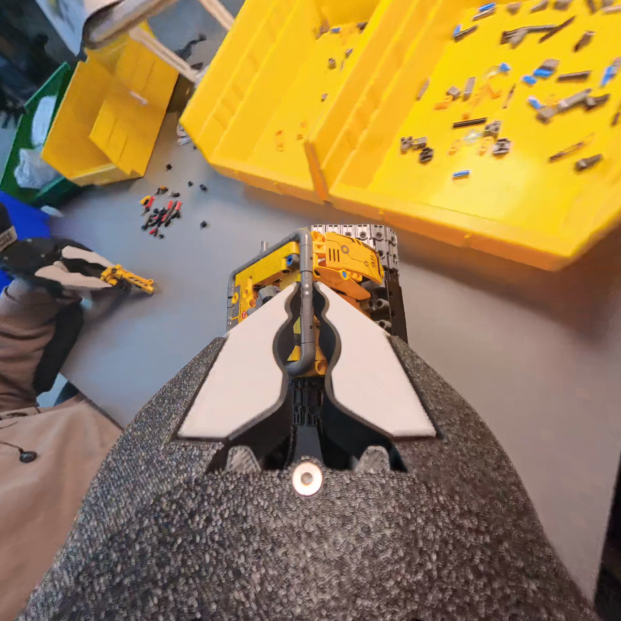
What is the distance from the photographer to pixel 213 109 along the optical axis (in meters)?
0.348

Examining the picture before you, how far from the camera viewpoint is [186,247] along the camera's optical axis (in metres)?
0.429

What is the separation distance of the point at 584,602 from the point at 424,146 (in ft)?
1.110

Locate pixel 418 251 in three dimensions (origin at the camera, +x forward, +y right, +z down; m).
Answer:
(0.264, 0.110, -0.060)

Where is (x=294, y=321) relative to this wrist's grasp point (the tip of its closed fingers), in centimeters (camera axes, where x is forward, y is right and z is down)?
(-2.5, -0.8, 2.0)

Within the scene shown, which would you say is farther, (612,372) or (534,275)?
(534,275)

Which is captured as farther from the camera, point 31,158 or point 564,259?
point 31,158

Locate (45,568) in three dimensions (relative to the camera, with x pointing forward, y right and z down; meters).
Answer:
(0.263, -0.268, 0.261)

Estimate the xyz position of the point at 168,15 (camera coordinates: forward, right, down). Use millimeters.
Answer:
(691, -375, -784)

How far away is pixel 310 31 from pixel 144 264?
1.505 ft

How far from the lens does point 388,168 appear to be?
296 millimetres

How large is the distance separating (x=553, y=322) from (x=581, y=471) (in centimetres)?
10.4

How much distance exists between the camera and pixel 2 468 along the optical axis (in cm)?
30.5

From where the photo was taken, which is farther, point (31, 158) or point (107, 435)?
point (31, 158)

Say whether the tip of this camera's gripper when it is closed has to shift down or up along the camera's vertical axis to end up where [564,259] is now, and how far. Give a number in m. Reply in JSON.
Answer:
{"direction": "up", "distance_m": 0.019}

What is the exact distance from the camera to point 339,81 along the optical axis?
0.740 ft

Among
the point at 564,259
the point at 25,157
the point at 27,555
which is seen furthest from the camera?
the point at 25,157

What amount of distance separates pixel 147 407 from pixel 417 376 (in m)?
0.077

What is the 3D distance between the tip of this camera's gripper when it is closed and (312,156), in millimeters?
148

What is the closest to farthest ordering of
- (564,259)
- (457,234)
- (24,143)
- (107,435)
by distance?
(564,259)
(457,234)
(107,435)
(24,143)

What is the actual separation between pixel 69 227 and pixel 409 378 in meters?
0.882

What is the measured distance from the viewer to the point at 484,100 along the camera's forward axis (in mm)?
264

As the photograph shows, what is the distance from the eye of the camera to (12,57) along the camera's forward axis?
244.3cm

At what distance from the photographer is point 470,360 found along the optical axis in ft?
0.729

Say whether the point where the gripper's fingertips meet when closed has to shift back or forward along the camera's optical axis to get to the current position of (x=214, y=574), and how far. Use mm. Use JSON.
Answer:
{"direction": "back", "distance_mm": 112}

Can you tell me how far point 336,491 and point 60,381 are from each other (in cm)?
80.7

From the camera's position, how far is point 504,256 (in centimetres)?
20.4
